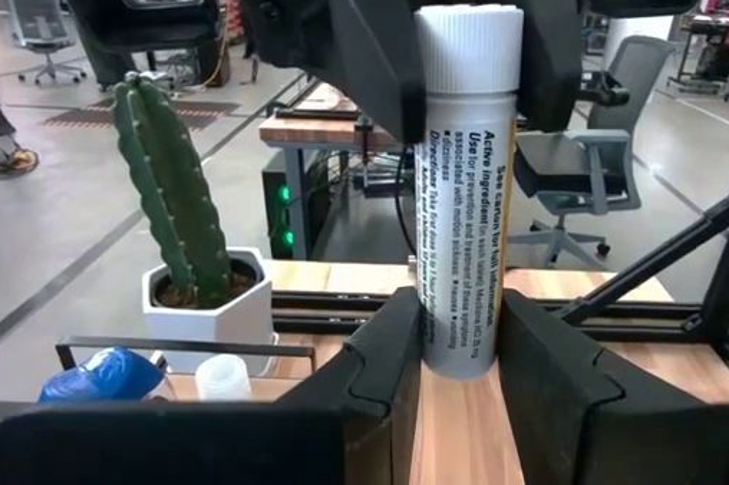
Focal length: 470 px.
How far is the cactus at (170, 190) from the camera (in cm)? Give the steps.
True size ≈ 6.5 cm
Edge pixels: (141, 201), (204, 178)
Apparent size = sqrt((204 - 141)^2 + (201 - 178)^2) = 67 px
Depth = focal length * true size / apparent size = 470 * 6.5 / 67 = 45.6 cm
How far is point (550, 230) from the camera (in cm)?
229.4
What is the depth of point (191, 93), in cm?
518.5
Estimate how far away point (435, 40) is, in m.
0.077
